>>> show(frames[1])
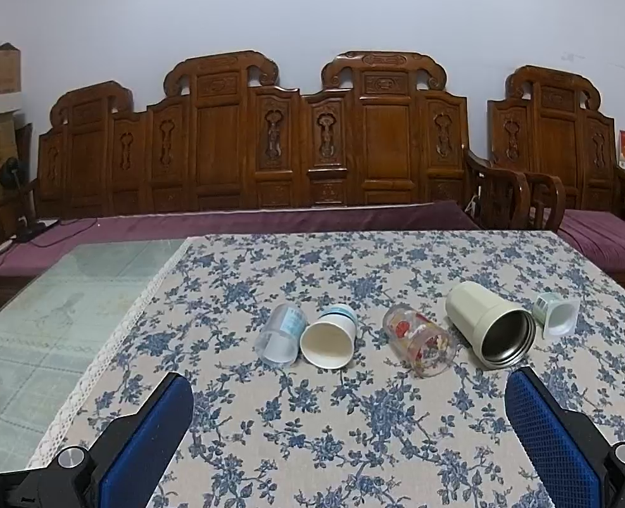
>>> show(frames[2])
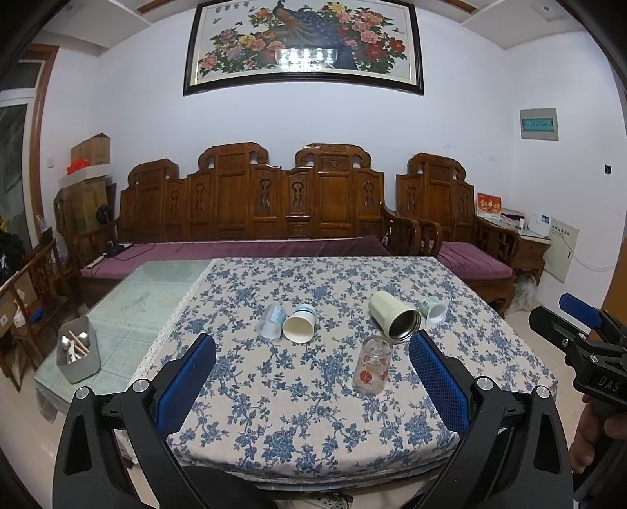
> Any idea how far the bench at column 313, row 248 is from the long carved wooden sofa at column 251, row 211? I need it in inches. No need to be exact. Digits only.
21
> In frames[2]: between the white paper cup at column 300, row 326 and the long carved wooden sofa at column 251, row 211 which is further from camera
long carved wooden sofa
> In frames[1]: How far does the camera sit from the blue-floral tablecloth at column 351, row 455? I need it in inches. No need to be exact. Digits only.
14
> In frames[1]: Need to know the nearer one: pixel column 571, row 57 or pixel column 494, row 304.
pixel column 494, row 304
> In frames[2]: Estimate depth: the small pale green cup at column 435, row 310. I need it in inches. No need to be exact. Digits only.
22
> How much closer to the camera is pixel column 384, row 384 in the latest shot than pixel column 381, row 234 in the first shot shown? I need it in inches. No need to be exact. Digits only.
22
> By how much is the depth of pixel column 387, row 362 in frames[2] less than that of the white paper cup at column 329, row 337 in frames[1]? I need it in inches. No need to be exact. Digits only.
5
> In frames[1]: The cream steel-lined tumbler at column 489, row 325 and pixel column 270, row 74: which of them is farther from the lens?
pixel column 270, row 74
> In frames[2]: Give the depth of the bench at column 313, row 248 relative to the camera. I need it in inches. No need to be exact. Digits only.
56
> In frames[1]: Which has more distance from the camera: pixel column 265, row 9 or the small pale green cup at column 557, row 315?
pixel column 265, row 9
